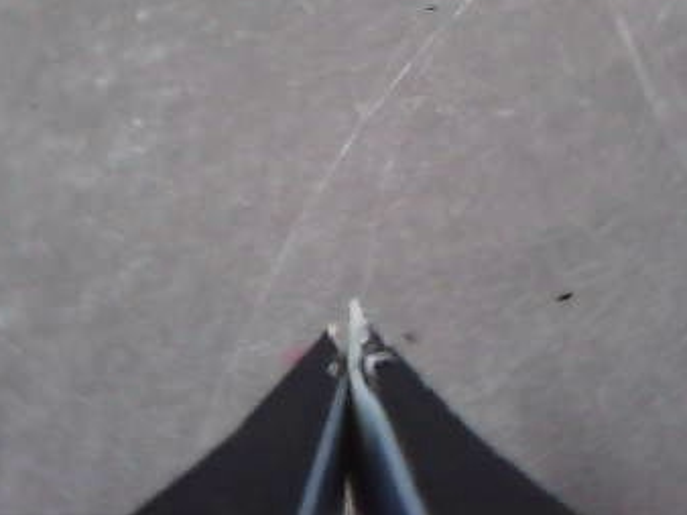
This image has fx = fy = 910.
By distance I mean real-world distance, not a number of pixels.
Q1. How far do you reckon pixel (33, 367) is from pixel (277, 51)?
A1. approximately 0.226 m

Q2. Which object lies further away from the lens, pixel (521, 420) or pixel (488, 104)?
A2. pixel (488, 104)

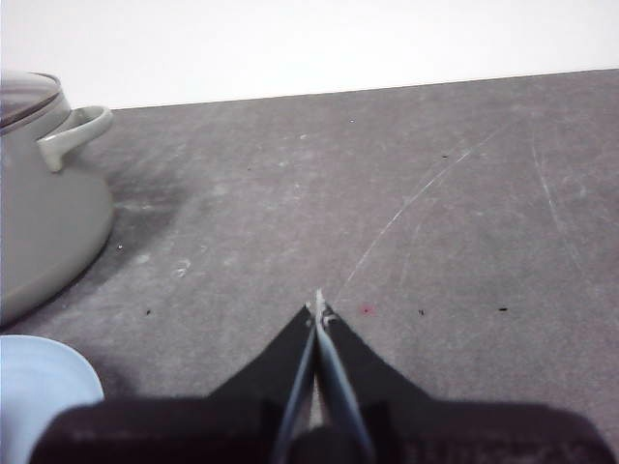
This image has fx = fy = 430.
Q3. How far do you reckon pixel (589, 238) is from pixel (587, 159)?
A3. approximately 0.145 m

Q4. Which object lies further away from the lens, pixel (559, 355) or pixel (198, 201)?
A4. pixel (198, 201)

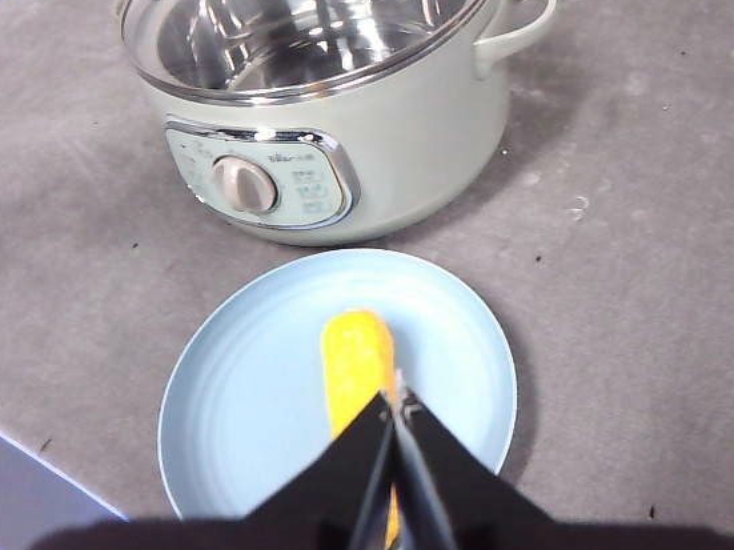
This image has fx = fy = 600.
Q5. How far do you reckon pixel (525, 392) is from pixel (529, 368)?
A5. approximately 0.015 m

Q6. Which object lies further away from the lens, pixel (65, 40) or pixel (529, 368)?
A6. pixel (65, 40)

